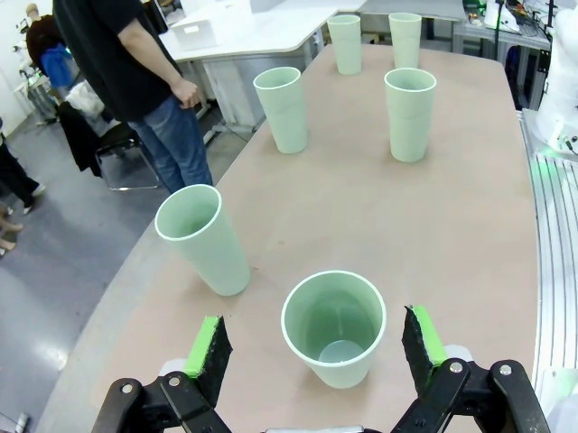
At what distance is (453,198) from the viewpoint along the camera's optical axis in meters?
0.52

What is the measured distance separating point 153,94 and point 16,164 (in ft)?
8.01

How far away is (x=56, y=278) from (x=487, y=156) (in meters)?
2.50

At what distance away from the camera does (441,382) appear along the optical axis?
0.08 metres

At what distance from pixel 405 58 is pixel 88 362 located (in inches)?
78.01

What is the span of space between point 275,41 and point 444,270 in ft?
3.85

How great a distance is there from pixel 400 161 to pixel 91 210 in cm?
244.6

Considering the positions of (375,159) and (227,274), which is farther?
(375,159)

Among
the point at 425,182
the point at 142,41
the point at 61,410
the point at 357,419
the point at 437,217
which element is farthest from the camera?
the point at 61,410

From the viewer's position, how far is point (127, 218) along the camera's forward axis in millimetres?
2100

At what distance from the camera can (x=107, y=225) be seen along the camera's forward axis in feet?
6.92

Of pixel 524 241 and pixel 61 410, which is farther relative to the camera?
pixel 61 410

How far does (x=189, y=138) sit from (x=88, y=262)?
1.28 metres

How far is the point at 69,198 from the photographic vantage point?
2.46 metres

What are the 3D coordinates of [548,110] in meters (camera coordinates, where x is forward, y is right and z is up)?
(0.677, 0.724, 0.315)

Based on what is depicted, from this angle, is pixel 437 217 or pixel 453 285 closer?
pixel 453 285

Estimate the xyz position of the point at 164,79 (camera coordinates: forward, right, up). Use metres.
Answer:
(1.050, -0.458, 0.517)

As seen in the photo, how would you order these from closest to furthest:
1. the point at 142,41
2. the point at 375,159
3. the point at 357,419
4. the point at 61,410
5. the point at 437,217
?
the point at 357,419
the point at 437,217
the point at 375,159
the point at 142,41
the point at 61,410

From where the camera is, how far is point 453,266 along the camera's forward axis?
0.44m

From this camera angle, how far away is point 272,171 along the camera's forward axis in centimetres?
64.6

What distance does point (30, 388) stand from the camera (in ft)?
4.45

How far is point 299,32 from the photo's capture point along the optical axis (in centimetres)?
125.3

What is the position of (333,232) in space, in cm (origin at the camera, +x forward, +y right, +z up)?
(52.2, 6.8, -1.6)
